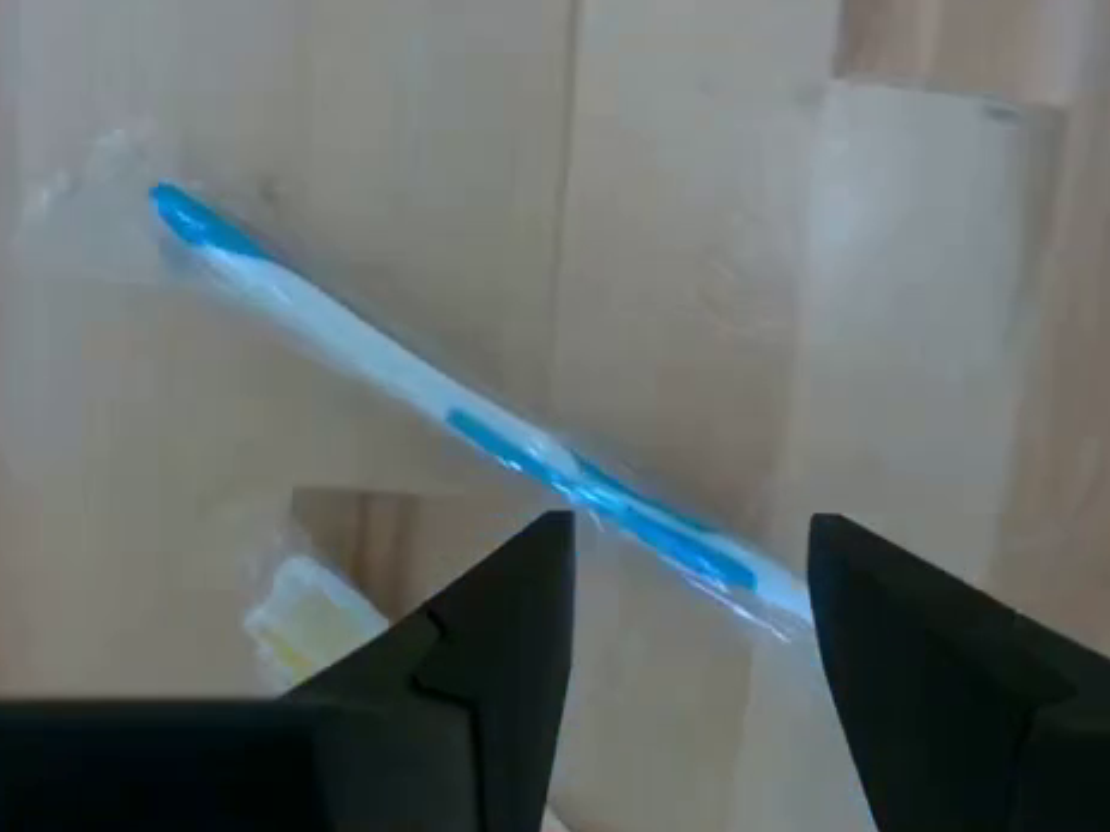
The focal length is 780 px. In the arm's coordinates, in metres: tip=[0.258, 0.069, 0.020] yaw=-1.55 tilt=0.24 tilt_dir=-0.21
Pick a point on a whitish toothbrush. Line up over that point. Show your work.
Whitish toothbrush: pixel (701, 550)
Where the gripper would land: (665, 487)
Offset right in the image ≈ 0.007 m
Offset up in the image ≈ -0.011 m
Image right, in the arm's axes = (cos(yaw), sin(yaw)) = (cos(-1.55), sin(-1.55)) = (0.021, -1.000)
Image up, in the arm's axes = (-sin(yaw), cos(yaw)) = (1.000, 0.021)
Move = offset right · image right + offset up · image up = 0.007 · (0.021, -1.000) + (-0.011) · (1.000, 0.021) = (-0.011, -0.007) m
Goal = tip + move = (0.258, 0.069) + (-0.011, -0.007) = (0.247, 0.062) m
Length of the move = √((-0.011)² + (-0.007)²) = 0.013 m
Lined up before the move (within 0.02 m)? 0.013 < 0.02, so yes
